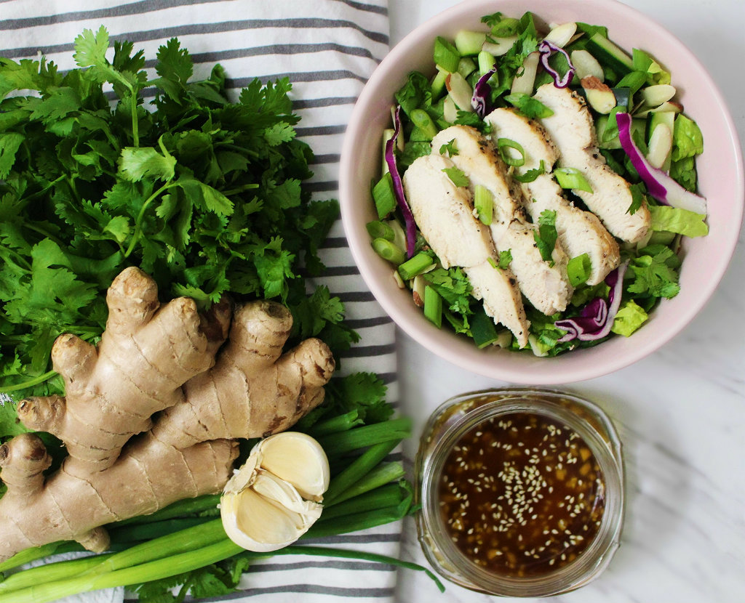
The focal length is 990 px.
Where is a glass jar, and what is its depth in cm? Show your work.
Location: (503, 490)
Edge pixels: (420, 441), (618, 540)
Size in pixels = sqrt((618 - 420)^2 + (540 - 441)^2) = 221 px
Actual size ≈ 9.0 cm
Distance = focal length * actual size / size in pixels = 990 * 9.0 / 221 = 40.3 cm
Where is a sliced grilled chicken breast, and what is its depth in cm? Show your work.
Location: (463, 240)
Edge pixels: (413, 162), (527, 344)
Size in pixels = sqrt((527 - 413)^2 + (344 - 162)^2) = 215 px
Actual size ≈ 7.5 cm
Distance = focal length * actual size / size in pixels = 990 * 7.5 / 215 = 34.5 cm
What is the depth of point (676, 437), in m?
0.412
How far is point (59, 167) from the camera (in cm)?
35.0
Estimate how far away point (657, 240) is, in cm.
35.7
